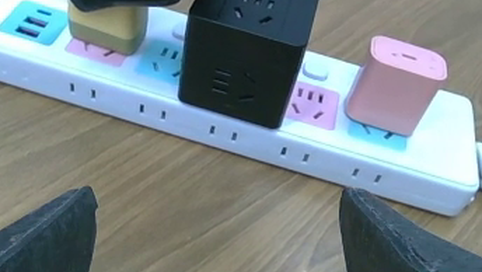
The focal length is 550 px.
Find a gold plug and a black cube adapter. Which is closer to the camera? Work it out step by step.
Gold plug: at (107, 25), depth ≈ 30.4 cm
Black cube adapter: at (247, 46), depth ≈ 26.3 cm
Compare the depths: 26.3 < 30.4
Answer: black cube adapter
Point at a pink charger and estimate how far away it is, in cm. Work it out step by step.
Position in the image: (398, 86)
Opposite edges: (380, 128), (414, 45)
Size in the image = √((414 - 380)² + (128 - 45)²) = 90 px
Physical size ≈ 4.9 cm
Depth = focal length · physical size / size in the image = 550 · 4.9 / 90 = 29.9 cm
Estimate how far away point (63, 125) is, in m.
0.313
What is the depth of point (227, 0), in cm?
26.9
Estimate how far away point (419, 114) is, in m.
0.299
